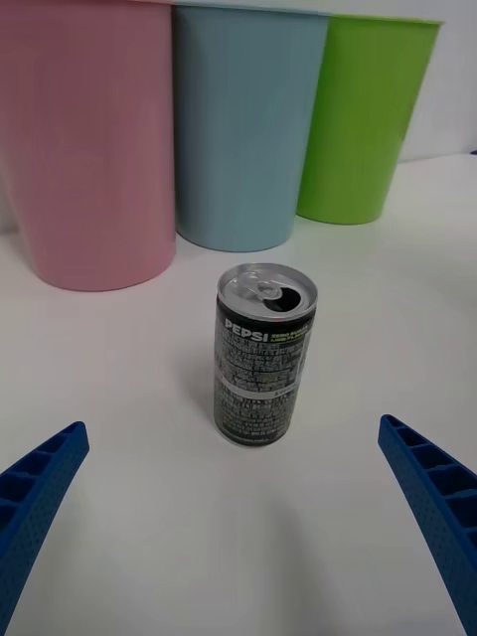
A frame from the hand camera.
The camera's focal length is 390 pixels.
Q1. The can width?
a. 3 cm b. 7 cm c. 5 cm
A1. c

Q2. I want to know how far the can is from the camera.
a. 11 cm b. 7 cm c. 20 cm
A2. c

Q3. I'm curious how long the can is.
a. 11 cm b. 6 cm c. 3 cm
A3. a

